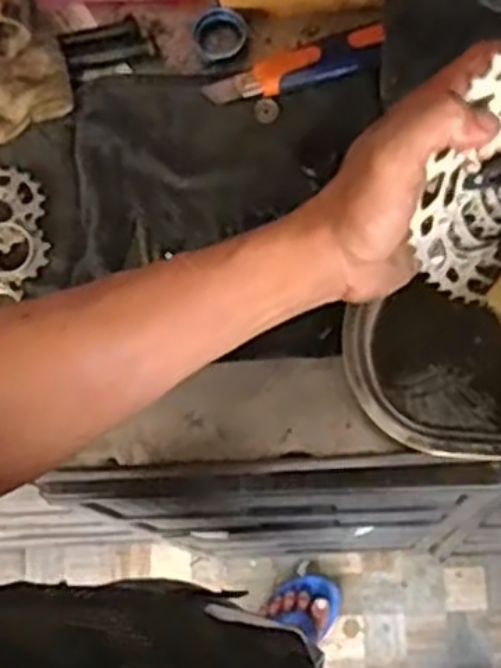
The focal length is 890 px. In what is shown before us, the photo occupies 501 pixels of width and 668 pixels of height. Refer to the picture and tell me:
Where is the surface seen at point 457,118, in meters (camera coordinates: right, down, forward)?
(0.091, -0.094, 0.388)

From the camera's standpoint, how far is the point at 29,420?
0.409 meters

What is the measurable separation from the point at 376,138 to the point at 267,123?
254 mm

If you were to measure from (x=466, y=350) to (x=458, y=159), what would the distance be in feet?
0.630

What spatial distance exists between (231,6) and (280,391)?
0.279m

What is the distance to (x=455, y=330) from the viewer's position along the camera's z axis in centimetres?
59.7

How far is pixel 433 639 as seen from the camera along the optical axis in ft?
4.277

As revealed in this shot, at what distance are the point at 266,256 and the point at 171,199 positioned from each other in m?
0.232

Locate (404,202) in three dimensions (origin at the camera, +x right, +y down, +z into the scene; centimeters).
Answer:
(7.1, -6.0, 40.9)

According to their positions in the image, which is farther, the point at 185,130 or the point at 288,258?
the point at 185,130

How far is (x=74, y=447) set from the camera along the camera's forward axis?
427mm

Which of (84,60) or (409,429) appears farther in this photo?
(84,60)

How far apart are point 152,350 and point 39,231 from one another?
0.841 feet

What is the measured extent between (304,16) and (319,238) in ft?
0.982

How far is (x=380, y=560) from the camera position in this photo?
1.341 meters

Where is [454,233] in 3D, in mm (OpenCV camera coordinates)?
(112, -55, 484)

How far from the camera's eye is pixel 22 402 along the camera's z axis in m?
0.405

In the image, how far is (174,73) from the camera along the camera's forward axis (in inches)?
26.28

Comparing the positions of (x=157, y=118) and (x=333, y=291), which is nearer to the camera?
(x=333, y=291)

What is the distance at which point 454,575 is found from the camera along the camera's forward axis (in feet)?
4.352

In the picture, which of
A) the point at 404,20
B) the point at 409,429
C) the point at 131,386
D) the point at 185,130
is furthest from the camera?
the point at 185,130

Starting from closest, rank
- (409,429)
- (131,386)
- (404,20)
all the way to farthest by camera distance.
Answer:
1. (131,386)
2. (404,20)
3. (409,429)

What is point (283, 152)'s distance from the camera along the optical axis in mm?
648
